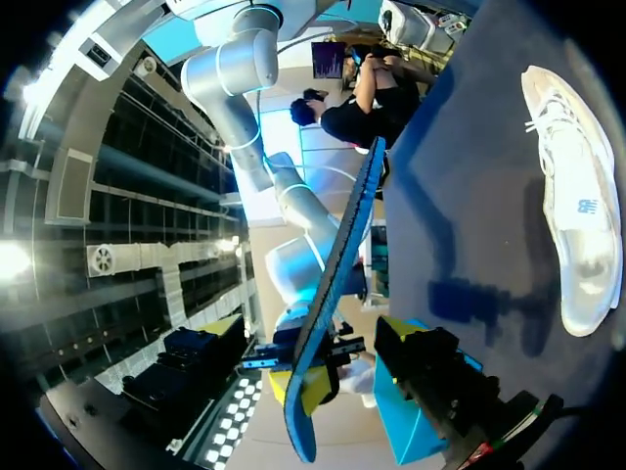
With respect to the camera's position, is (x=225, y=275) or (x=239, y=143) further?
(x=225, y=275)

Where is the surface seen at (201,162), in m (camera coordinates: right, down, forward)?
(-3.339, -2.373, 5.381)

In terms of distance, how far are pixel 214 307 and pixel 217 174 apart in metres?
4.360

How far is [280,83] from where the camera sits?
2081 millimetres

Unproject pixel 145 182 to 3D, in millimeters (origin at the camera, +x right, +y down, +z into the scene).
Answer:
(-3989, -1372, 3647)

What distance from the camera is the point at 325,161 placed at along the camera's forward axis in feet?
6.575

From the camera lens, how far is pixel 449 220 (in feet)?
1.360

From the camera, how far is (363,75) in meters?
0.789

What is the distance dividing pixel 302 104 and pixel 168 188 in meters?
4.824

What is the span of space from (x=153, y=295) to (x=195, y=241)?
204.8 cm

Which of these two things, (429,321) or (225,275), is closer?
(429,321)

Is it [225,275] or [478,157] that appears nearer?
[478,157]

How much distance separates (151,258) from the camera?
12.259 ft

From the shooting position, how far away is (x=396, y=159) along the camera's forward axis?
0.706 meters

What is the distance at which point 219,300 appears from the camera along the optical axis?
19.903 feet

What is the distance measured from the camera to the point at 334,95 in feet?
6.688

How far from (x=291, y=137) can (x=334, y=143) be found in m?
0.489
